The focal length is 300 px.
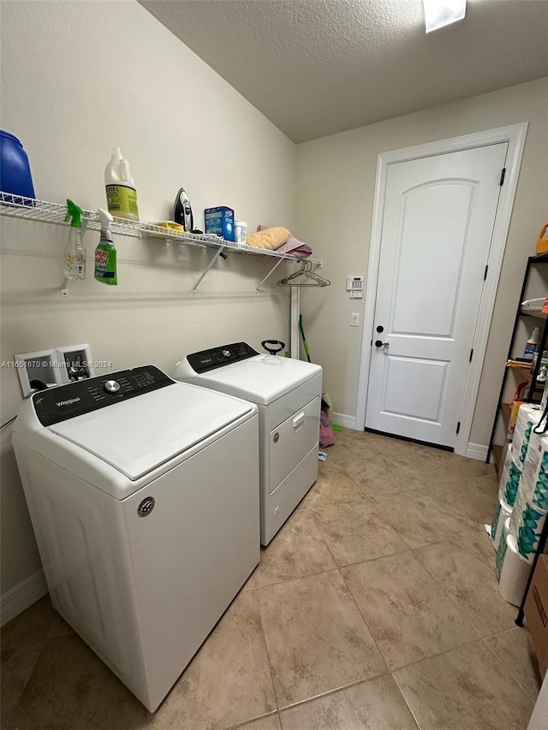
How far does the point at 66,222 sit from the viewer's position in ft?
3.64

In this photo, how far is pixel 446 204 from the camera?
2197 millimetres

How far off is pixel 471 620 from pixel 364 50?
2822mm

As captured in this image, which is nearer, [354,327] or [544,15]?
[544,15]

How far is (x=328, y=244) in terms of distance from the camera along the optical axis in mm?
2699

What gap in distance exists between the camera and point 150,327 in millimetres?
1590

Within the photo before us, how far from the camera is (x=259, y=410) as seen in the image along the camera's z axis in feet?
4.39

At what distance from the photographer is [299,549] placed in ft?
5.20

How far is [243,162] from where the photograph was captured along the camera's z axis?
208 cm

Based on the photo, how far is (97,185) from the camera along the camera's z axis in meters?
1.28

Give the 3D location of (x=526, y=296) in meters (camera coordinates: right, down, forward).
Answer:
(1.74, -0.47, 2.05)

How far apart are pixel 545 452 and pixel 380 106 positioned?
7.81 ft

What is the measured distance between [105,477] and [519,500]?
5.38 feet

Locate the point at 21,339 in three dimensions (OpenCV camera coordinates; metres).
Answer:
(-0.95, -0.10, 1.12)

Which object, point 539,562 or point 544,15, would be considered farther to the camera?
point 544,15

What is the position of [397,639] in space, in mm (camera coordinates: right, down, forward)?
(491, 1091, 1180)

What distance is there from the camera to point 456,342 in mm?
2322

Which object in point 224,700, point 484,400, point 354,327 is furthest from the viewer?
point 354,327

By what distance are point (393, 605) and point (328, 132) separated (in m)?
3.19

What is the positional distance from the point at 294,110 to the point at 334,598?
300 centimetres

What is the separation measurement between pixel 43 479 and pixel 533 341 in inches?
108

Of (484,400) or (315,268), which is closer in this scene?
(484,400)

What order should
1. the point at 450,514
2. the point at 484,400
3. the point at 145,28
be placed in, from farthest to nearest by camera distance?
the point at 484,400, the point at 450,514, the point at 145,28
